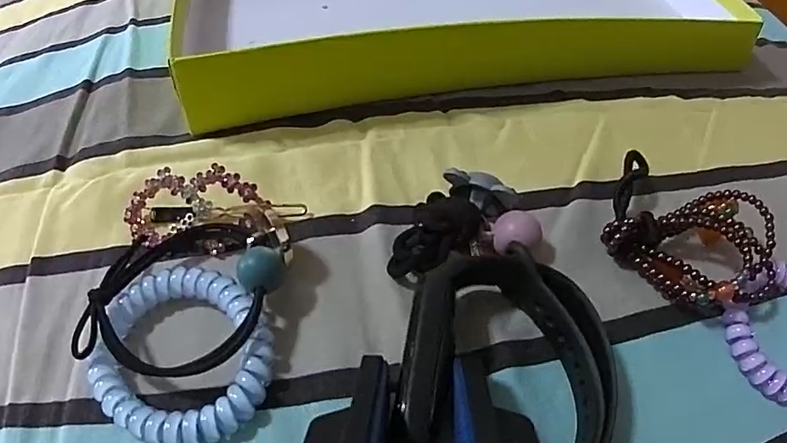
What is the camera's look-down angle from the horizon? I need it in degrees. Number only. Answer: 52
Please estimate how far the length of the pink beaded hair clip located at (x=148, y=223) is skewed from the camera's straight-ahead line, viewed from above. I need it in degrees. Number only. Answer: 87
